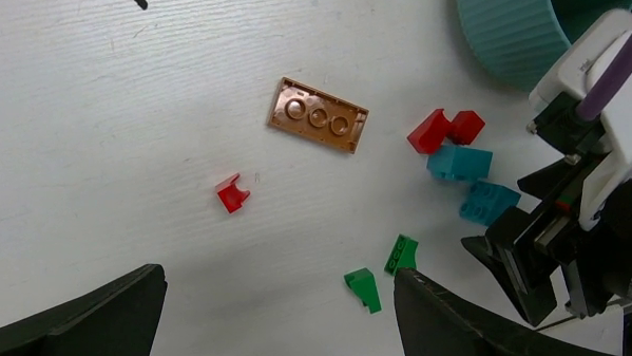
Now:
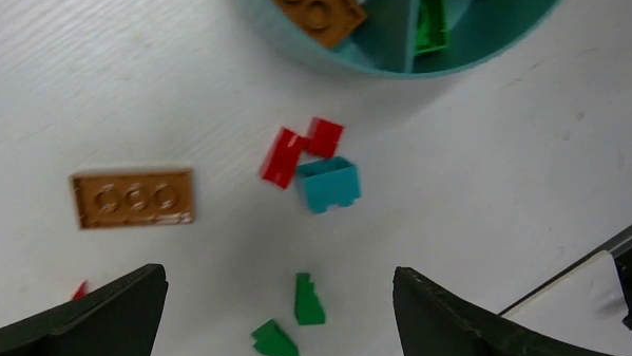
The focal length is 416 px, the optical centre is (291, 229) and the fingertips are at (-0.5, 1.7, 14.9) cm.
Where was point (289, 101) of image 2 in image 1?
[449, 94]
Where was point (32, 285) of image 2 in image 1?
[196, 158]
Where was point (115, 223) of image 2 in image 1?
[293, 131]
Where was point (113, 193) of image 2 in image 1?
[303, 106]
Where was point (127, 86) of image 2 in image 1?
[346, 31]
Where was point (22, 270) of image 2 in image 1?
[196, 143]
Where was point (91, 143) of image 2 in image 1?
[301, 62]
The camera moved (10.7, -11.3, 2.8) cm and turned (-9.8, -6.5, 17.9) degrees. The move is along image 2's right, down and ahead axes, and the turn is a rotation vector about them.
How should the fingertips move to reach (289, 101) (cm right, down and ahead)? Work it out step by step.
Match in image 1: (449, 94)
Lens distortion: small
Corrected for the turn = (449, 94) rotated by (9.8, 6.5, -17.9) degrees = (453, -56)
Shift in x = 453 − 289 = 164 px
Pixels from centre = 453 − 291 = 162 px
Depth = (focal length × move right − pixels from centre × move ahead) ÷ shift = (416 × 10.7 − 162 × 2.8) ÷ 164 = (4451.2 − 453.6) ÷ 164 = 3997.6 ÷ 164 = 24.4 cm
Right of the camera = (x − centre x) × depth ÷ focal length = (289 − 291) × 24.4 ÷ 416 = -0.1 cm
Down from the camera = (y − centre y) × depth ÷ focal length = (101 − 229) × 24.4 ÷ 416 = -7.5 cm
From the fingertips = (right, down, depth) − fingertips = (-0.1, -7.5, 24.4) − (-0.5, 1.7, 14.9) = (0.4, -9.2, 9.5) cm
Would closing now pinch that exact spot? no
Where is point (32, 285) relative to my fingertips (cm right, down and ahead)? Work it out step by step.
Match in image 1: (196, 158)
Lens distortion: small
Corrected for the turn = (196, 158) rotated by (9.8, 6.5, -17.9) degrees = (213, 112)
Shift in x = 213 − 32 = 181 px
Pixels from centre = 213 − 291 = -78 px
Depth = (focal length × move right − pixels from centre × move ahead) ÷ shift = (416 × 10.7 − (-78) × 2.8) ÷ 181 = (4451.2 − (-218.4)) ÷ 181 = 4669.6 ÷ 181 = 25.8 cm
Right of the camera ≈ -16.3 cm
Down from the camera ≈ 3.6 cm
From the fingertips = (right, down, depth) − fingertips = (-16.3, 3.6, 25.8) − (-0.5, 1.7, 14.9) = (-15.8, 1.9, 10.9) cm
Would closing now pinch that exact spot? no
